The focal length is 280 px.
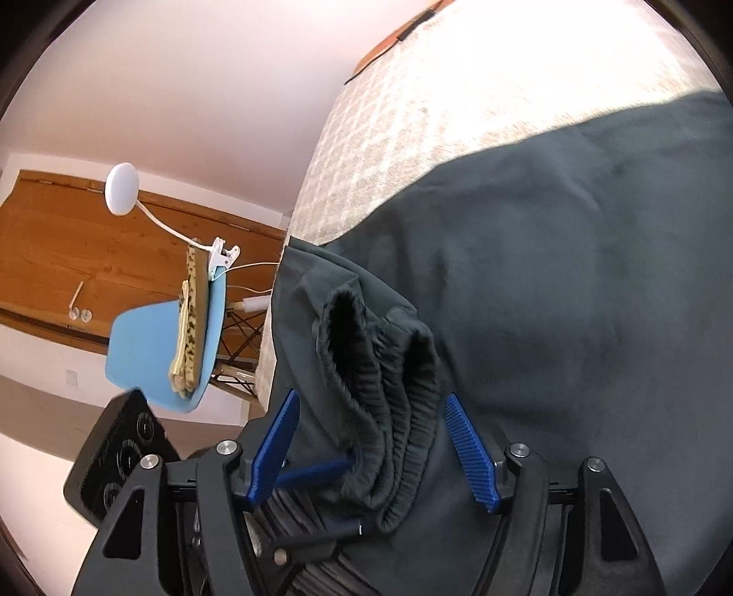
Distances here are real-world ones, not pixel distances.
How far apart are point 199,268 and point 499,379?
2.145 feet

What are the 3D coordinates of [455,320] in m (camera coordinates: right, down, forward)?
(0.036, 0.002, 0.112)

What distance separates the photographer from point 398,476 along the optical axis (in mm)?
113

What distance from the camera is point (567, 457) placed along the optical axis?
6.3 centimetres

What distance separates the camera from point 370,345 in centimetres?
11.7

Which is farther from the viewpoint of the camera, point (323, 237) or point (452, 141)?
point (323, 237)

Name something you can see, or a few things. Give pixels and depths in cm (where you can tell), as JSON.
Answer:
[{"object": "wall", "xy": [192, 82]}, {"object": "dark pants", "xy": [572, 256], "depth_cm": 7.4}]

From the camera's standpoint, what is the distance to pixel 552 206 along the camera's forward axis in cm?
8.1

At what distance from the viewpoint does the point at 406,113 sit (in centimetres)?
18.7

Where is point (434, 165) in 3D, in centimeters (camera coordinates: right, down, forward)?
(3.8, -8.7, 14.4)

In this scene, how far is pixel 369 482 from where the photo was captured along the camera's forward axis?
0.113 meters

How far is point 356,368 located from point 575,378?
0.085 meters

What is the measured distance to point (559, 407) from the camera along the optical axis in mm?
70

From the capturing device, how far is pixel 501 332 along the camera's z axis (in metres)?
0.092

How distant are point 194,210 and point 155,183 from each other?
0.963 feet

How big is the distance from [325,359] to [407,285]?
55 millimetres

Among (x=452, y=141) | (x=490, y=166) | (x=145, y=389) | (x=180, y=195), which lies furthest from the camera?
(x=180, y=195)

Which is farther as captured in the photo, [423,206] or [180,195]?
[180,195]
